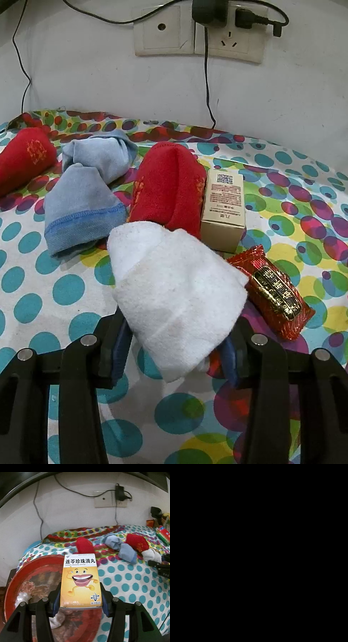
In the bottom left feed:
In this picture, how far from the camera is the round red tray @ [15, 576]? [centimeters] The distance between the lens and the round red tray @ [15, 576] is 21.2 cm.
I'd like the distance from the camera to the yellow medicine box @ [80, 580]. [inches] From the lens, the yellow medicine box @ [80, 580] is about 3.9 in away.
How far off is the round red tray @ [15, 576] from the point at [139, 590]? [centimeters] Going straight from the point at [139, 590] to the round red tray @ [15, 576] covers 42.2 cm.
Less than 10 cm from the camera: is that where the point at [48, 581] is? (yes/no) no
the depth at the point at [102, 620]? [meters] The depth of the point at [102, 620] is 0.143 m.
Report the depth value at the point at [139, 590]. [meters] Seen from the camera, the point at [139, 590] lies at a depth of 0.174 m.
